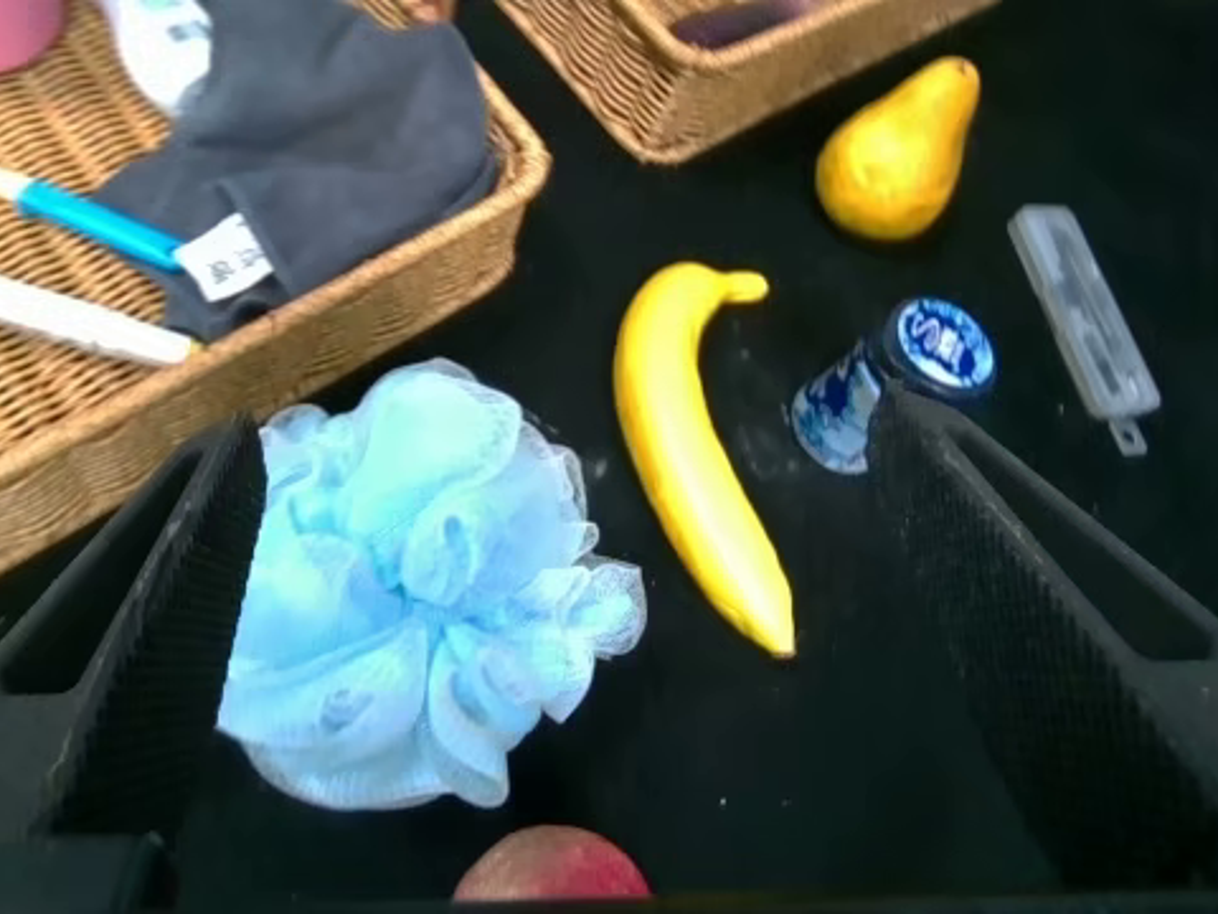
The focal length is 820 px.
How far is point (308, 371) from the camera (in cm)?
33.0
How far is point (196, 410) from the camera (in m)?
0.296
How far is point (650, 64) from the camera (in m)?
0.395
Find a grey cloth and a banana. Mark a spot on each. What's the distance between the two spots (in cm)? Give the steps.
Grey cloth: at (326, 143), depth ≈ 33.9 cm
Banana: at (686, 473), depth ≈ 33.6 cm
Gap in the image plane ≈ 20.2 cm
Depth gap = 33.9 − 33.6 = 0.3 cm
Straight-line distance = √(gap in the image plane² + depth gap²) = √(20.2² + 0.3²) = 20.2 cm
